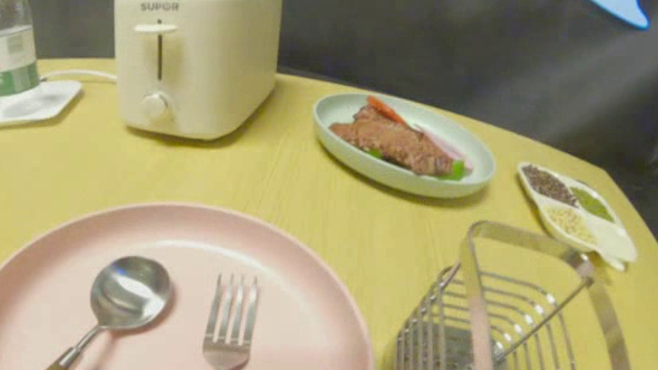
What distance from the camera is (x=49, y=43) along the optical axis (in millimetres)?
662

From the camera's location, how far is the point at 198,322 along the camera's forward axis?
0.190m

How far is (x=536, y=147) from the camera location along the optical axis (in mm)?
603

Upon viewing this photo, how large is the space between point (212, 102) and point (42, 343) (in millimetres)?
266

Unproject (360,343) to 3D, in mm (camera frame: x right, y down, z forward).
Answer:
(19, 87, 179)

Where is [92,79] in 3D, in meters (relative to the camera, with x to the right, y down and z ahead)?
(-0.333, -0.199, 0.493)

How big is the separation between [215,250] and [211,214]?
1.03 inches

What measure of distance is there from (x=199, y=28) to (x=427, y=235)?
269mm

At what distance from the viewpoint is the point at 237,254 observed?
0.233 meters

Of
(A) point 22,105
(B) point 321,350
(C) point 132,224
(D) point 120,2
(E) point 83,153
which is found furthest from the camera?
(A) point 22,105

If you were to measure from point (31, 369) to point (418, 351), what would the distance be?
0.194 m

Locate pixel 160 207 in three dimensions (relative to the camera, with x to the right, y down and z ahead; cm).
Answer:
(-10.4, 1.4, 22.8)

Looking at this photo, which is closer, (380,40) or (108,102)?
(108,102)

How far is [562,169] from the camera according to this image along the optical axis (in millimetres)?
554

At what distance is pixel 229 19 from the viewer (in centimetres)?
30.4

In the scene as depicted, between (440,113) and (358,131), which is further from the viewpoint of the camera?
(440,113)

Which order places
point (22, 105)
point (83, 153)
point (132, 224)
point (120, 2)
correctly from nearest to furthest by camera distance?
point (132, 224) → point (120, 2) → point (83, 153) → point (22, 105)

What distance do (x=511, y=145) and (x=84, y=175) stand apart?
57.0 centimetres

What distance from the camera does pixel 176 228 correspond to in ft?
0.762

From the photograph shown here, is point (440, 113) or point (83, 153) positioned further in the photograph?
point (440, 113)

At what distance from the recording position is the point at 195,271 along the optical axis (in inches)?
8.60

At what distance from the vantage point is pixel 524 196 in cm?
42.4

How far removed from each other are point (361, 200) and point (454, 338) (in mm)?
163
